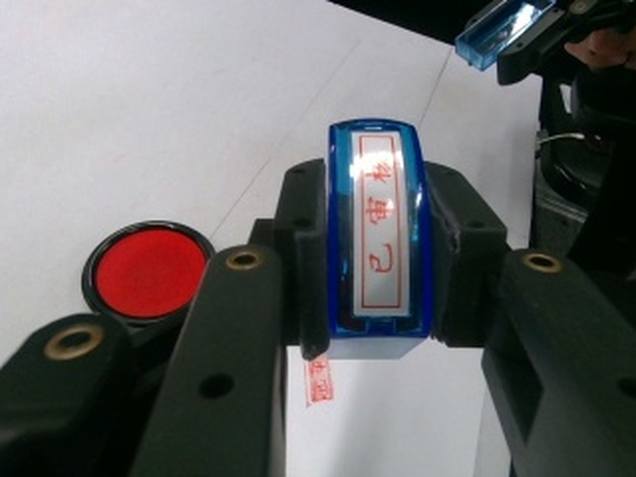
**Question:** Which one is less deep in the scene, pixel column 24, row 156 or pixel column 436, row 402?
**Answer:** Pixel column 436, row 402.

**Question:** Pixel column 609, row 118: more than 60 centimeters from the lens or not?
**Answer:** Nope.

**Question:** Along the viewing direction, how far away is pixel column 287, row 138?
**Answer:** 33.6 centimeters.

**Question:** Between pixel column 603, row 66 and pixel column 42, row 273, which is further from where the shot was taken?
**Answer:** Pixel column 603, row 66.

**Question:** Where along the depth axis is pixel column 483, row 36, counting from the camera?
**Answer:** 22.8 centimeters.

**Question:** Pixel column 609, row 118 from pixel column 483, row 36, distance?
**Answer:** 14.2 centimeters.

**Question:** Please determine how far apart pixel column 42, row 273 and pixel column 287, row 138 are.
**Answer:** 18.5 centimeters.

